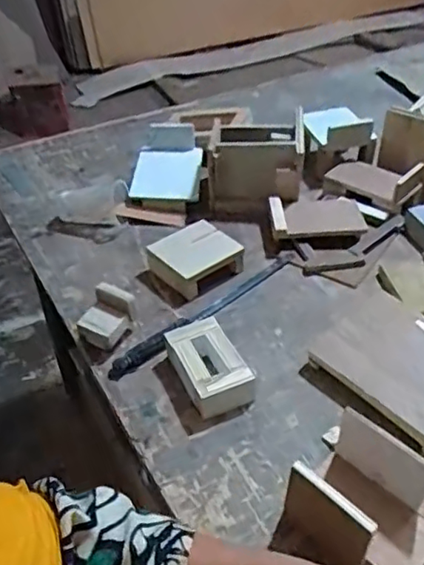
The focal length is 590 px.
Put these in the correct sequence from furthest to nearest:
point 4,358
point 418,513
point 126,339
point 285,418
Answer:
point 4,358, point 126,339, point 285,418, point 418,513

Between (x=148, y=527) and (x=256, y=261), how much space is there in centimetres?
51.8

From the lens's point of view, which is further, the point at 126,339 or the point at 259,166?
the point at 259,166

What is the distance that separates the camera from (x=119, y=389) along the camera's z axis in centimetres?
66.2

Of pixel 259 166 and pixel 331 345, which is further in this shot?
pixel 259 166

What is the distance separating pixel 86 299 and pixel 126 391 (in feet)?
0.559

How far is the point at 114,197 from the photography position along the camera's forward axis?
92.0 centimetres

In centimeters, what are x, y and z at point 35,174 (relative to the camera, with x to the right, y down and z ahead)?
(-31.6, -19.2, 107.1)

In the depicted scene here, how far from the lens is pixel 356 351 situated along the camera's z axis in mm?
665

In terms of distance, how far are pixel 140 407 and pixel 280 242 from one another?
328mm

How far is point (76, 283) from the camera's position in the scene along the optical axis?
2.667 feet

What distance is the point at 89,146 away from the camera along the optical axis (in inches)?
44.27

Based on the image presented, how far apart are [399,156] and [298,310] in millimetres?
391

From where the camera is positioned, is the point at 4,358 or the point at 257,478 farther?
the point at 4,358

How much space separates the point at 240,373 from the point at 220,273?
8.41 inches

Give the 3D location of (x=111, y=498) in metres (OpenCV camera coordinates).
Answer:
(-0.069, 0.147, 0.391)

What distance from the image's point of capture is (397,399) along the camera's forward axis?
61.4 cm

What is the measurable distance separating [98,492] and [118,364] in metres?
0.300

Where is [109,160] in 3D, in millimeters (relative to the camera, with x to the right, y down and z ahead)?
(-187, -220, 1083)

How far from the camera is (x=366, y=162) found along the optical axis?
100.3cm

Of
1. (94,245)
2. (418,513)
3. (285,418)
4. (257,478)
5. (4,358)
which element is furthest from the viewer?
(4,358)

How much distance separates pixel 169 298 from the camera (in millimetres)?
789

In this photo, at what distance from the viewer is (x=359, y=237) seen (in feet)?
2.763
